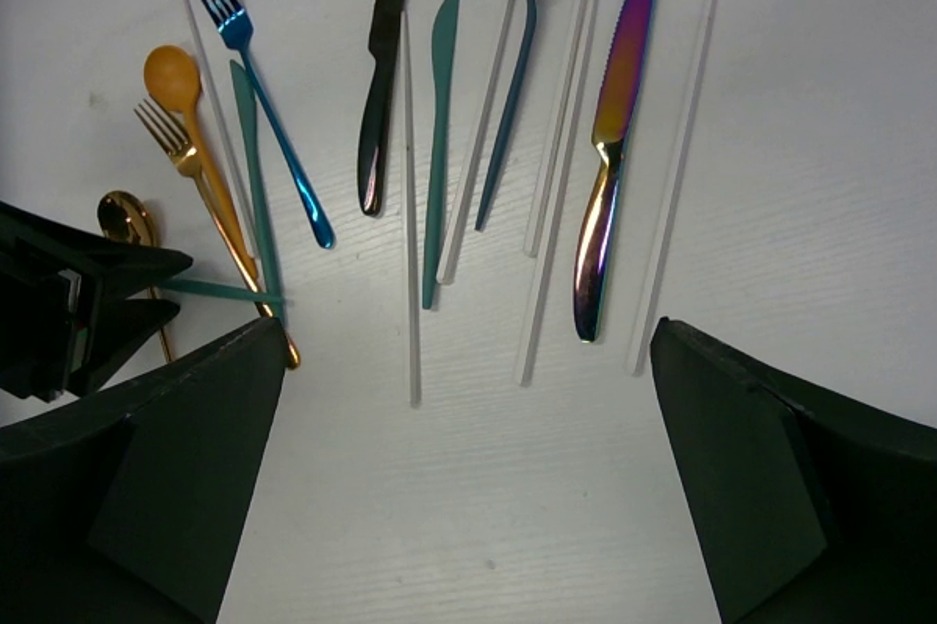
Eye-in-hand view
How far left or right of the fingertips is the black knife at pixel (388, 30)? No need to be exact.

Left by 47mm

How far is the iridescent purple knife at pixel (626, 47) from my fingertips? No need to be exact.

About 226mm

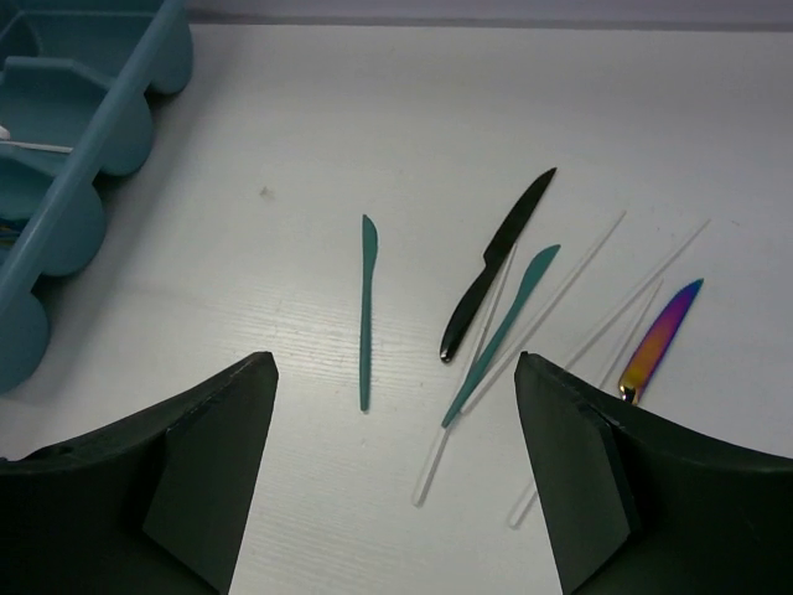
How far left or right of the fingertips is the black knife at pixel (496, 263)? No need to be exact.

Right by 89mm

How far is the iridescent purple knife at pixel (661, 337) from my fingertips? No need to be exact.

About 307mm

